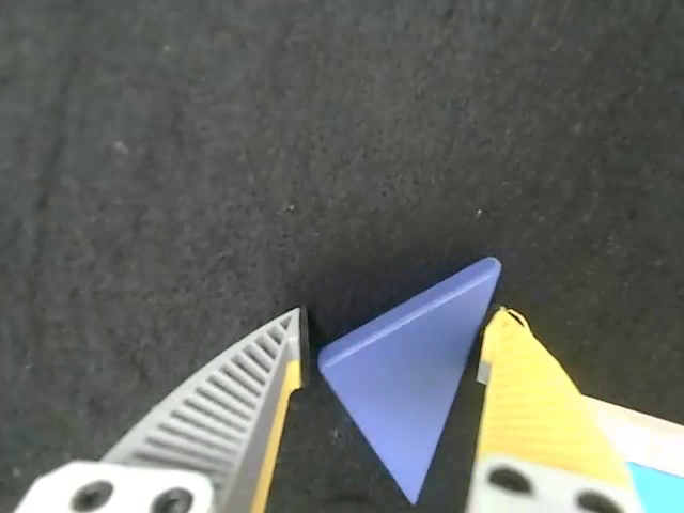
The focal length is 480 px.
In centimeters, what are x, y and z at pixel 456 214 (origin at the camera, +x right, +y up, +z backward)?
(2.7, 0.8, -10.5)

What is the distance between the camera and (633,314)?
0.370 feet

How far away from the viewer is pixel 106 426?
11.8 cm

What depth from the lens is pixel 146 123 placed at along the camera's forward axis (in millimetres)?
98

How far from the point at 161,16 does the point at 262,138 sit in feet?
0.094

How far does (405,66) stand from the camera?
9.6cm

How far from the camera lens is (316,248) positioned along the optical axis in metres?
0.106

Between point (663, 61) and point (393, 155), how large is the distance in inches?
2.22

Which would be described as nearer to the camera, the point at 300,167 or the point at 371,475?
the point at 300,167

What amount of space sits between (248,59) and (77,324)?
6.9 cm

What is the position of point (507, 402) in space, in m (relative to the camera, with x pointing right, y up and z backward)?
(0.033, -0.029, -0.092)

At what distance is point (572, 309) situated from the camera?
11.2 cm

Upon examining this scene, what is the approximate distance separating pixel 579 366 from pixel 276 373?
0.238 feet

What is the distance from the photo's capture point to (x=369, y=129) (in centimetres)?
9.9

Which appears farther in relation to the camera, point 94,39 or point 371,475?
point 371,475

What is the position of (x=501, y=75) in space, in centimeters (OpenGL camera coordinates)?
(3.4, 3.5, -9.7)

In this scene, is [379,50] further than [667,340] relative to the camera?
No

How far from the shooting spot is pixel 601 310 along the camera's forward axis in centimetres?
11.2

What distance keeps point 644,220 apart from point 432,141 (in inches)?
1.99

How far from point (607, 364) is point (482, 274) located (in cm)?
4.1

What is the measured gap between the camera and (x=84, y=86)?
0.095 m
